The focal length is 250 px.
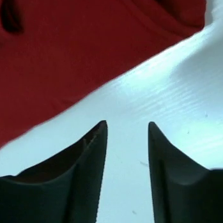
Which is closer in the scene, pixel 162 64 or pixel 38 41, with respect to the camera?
pixel 162 64

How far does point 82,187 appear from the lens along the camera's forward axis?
9.1 cm

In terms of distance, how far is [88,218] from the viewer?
104 mm

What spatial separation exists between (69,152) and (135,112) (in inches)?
4.85

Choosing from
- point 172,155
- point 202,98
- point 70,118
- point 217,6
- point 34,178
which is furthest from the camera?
point 70,118

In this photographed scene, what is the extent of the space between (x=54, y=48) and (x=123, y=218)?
199 mm

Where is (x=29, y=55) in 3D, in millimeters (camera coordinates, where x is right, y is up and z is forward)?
(-78, 53, 244)

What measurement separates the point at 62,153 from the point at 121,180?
17.6 cm

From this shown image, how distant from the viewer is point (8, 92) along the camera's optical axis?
28.7 centimetres

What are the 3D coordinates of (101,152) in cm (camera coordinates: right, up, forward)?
(-0.5, -2.2, 13.8)

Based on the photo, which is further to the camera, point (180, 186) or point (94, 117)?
point (94, 117)

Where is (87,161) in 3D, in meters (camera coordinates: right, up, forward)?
(-0.009, -0.019, 0.098)

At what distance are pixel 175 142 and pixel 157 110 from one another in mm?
33

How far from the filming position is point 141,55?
0.612ft

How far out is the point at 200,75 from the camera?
0.17 metres

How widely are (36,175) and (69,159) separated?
0.063ft

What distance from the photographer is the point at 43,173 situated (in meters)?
0.08

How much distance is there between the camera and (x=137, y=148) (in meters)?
0.23

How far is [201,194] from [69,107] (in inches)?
8.73

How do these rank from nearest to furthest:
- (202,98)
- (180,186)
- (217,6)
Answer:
1. (180,186)
2. (217,6)
3. (202,98)

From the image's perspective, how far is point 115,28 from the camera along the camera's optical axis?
0.610 feet

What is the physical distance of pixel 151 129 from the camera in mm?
132

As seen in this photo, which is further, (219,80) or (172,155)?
(219,80)
